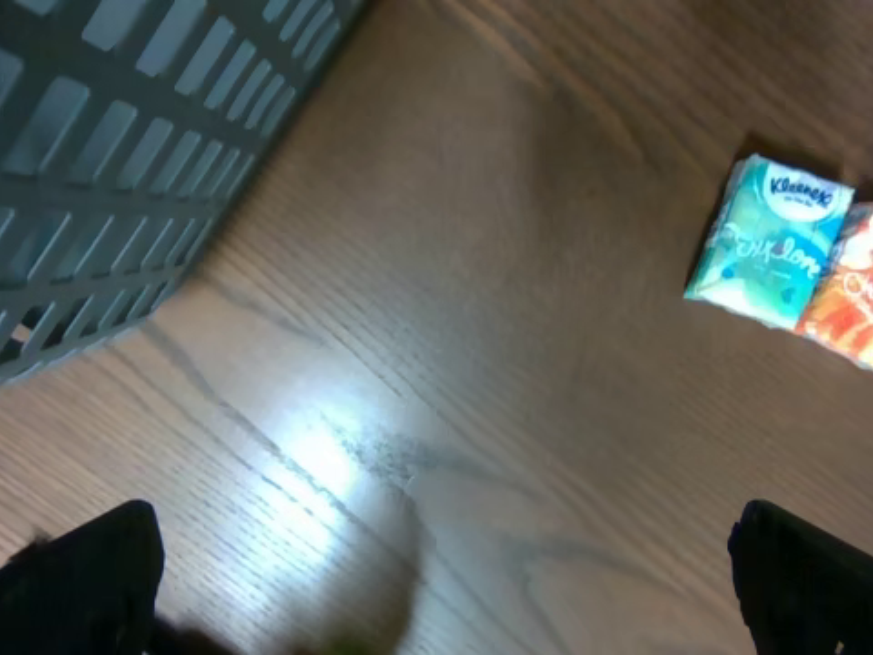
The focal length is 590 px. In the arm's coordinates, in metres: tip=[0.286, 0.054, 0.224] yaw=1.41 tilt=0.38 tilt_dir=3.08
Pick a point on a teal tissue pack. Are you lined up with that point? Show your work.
Teal tissue pack: pixel (761, 266)
Going straight down, the gripper lands at: (455, 356)
Gap right in the picture: about 0.147 m
Gap up in the picture: about 0.051 m
Picture right, in the arm's axes = (cos(yaw), sin(yaw)) = (cos(1.41), sin(1.41)) = (0.160, 0.987)
Picture up, in the arm's axes = (-sin(yaw), cos(yaw)) = (-0.987, 0.160)
Move = gap right * picture right + gap up * picture up = 0.147 * (0.160, 0.987) + 0.051 * (-0.987, 0.160) = (-0.027, 0.153) m
New position = tip + move = (0.286, 0.054) + (-0.027, 0.153) = (0.259, 0.207) m
Distance to move = sqrt((-0.027)^2 + 0.153^2) = 0.155 m
Lined up (within 0.02 m)? 0.155 >= 0.02, so no
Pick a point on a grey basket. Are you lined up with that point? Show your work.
Grey basket: pixel (70, 120)
Going straight down, the gripper lands at: (455, 356)
Gap right in the picture: about -0.099 m
Gap up in the picture: about 0.082 m
Picture right, in the arm's axes = (cos(yaw), sin(yaw)) = (cos(1.41), sin(1.41)) = (0.160, 0.987)
Picture up, in the arm's axes = (-sin(yaw), cos(yaw)) = (-0.987, 0.160)
Move = gap right * picture right + gap up * picture up = -0.099 * (0.160, 0.987) + 0.082 * (-0.987, 0.160) = (-0.097, -0.085) m
New position = tip + move = (0.286, 0.054) + (-0.097, -0.085) = (0.189, -0.031) m
Distance to move = sqrt((-0.097)^2 + (-0.085)^2) = 0.129 m
Lined up (within 0.02 m)? 0.129 >= 0.02, so no
